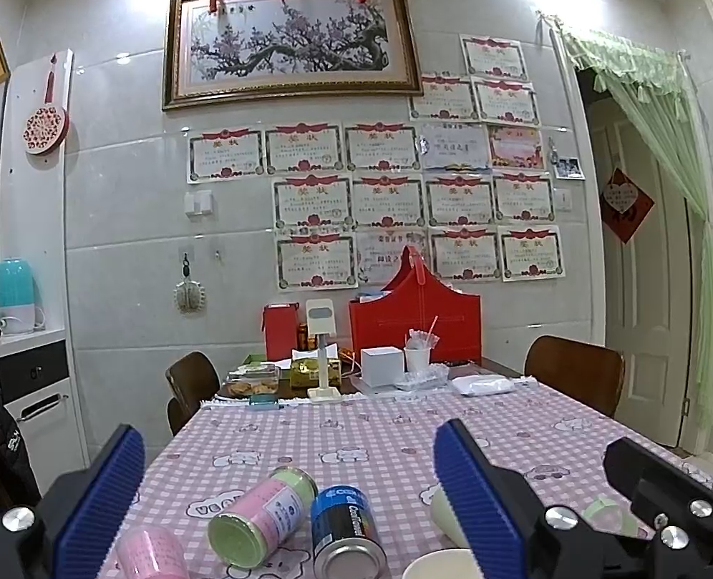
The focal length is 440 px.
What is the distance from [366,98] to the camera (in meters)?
1.535

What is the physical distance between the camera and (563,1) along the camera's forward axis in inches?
64.07

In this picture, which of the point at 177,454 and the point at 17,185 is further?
the point at 17,185

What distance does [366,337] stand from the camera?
4.496 feet

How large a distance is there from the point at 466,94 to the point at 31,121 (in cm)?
174.1

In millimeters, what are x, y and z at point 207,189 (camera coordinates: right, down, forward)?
(-523, -365, 1485)

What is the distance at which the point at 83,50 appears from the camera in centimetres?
141.1

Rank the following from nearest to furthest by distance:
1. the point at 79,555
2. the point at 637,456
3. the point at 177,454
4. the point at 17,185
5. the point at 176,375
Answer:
the point at 79,555
the point at 637,456
the point at 177,454
the point at 176,375
the point at 17,185

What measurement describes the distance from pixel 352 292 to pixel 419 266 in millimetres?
296

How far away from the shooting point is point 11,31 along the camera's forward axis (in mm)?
1297

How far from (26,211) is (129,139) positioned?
524 millimetres

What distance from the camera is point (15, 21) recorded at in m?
1.312

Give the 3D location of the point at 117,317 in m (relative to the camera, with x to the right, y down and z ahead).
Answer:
(-0.874, 0.096, 1.457)

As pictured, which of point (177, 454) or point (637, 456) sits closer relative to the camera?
point (637, 456)

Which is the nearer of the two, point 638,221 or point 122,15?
point 122,15

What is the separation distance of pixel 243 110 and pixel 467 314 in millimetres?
1059

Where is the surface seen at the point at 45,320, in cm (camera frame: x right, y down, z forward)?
(-119.3, 11.0, 139.9)

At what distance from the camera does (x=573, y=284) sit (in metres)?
1.630

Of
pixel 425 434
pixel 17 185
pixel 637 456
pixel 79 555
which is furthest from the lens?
pixel 17 185

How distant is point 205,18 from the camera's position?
57.14 inches

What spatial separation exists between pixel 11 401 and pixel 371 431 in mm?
1126

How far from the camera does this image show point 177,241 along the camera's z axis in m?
1.477

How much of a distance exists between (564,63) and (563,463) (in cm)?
173.1
